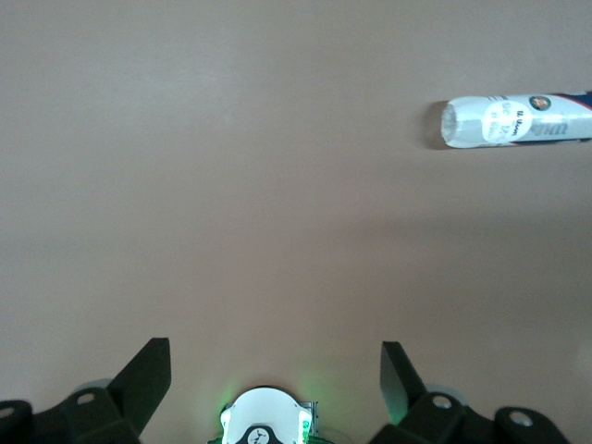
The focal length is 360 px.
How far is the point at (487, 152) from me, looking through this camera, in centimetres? Its depth is about 59.2 cm.
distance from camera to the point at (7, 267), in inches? The point at (7, 267) sits about 26.1 in away.
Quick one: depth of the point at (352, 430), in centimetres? Close to 76.2 cm.
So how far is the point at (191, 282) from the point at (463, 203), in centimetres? 51.0 cm or so.
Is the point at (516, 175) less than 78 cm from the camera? Yes
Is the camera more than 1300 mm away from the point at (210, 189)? No
